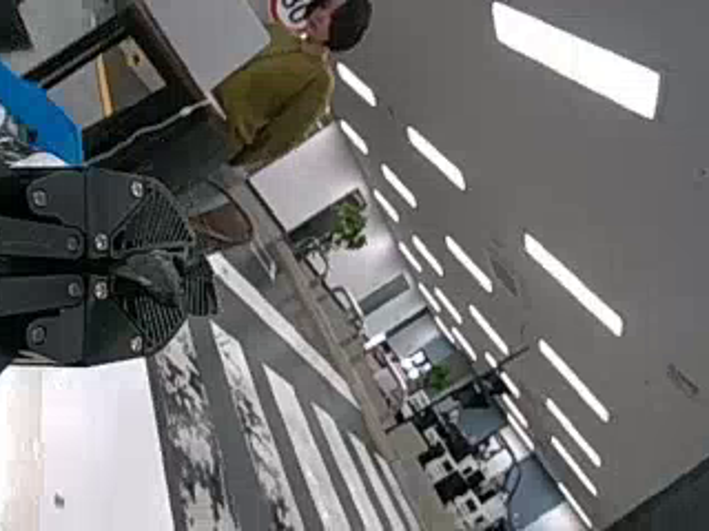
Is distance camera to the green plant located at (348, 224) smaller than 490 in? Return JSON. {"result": true}
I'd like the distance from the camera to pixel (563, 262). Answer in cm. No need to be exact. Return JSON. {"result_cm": 440}
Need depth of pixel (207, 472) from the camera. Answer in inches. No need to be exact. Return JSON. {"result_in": 83}
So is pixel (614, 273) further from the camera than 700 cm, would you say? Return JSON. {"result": false}
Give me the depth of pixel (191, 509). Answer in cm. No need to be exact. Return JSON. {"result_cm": 184}
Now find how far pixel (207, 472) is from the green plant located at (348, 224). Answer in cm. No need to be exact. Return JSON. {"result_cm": 602}
